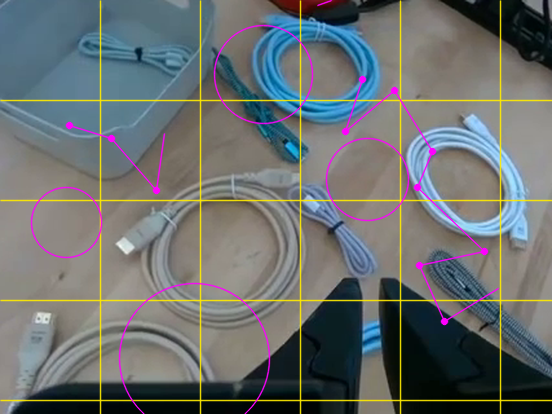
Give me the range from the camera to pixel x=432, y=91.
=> The picture puts pixel x=432, y=91 at a depth of 516 mm.
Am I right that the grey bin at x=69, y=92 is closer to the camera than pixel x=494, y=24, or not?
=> Yes.
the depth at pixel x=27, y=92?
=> The z-distance from the camera to pixel x=27, y=92 is 436 mm.
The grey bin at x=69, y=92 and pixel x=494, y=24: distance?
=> The direct distance between the grey bin at x=69, y=92 and pixel x=494, y=24 works out to 557 mm.
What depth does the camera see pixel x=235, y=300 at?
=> The distance between the lens and pixel x=235, y=300 is 374 mm.
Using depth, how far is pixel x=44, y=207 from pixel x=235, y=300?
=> The actual distance between pixel x=44, y=207 and pixel x=235, y=300 is close to 186 mm.
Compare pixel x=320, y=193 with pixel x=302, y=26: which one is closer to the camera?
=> Between pixel x=320, y=193 and pixel x=302, y=26, the one that comes first in depth is pixel x=320, y=193.
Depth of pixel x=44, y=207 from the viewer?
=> The range from the camera to pixel x=44, y=207 is 391 mm.
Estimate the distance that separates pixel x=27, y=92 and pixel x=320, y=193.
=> The straight-line distance between pixel x=27, y=92 and pixel x=320, y=193 is 298 mm.
